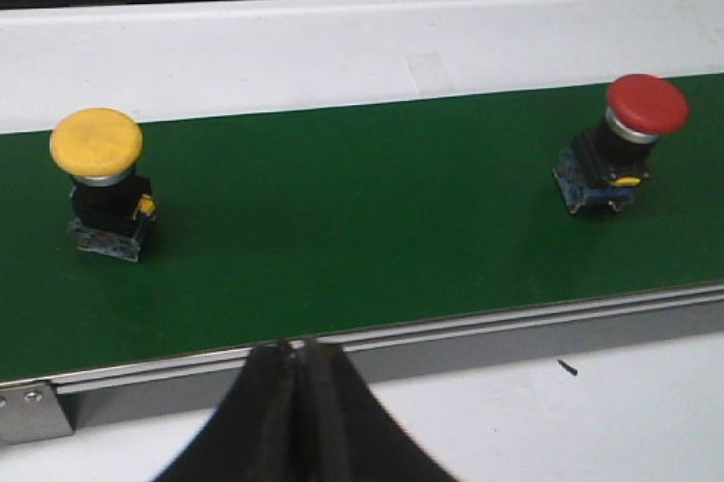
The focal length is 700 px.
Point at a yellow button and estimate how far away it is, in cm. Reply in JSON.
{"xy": [96, 141], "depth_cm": 29.5}
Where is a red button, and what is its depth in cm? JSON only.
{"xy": [645, 101], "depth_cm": 33.3}
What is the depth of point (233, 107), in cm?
50.7
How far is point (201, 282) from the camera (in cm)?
34.3
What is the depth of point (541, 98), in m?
0.435
